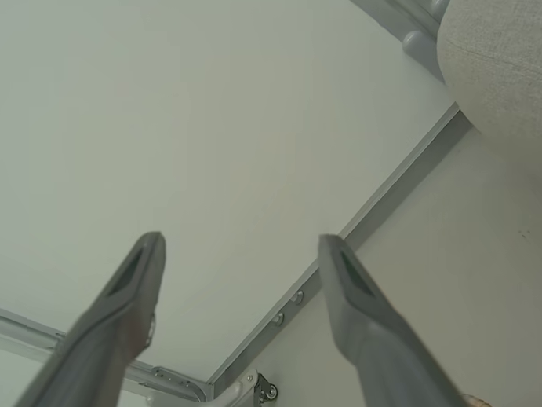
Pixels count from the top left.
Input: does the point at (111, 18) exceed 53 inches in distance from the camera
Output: No.
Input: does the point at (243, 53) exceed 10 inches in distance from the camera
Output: Yes.
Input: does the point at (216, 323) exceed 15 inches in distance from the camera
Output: Yes.
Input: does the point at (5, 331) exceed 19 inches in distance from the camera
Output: Yes.
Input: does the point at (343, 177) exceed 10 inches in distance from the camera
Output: Yes.
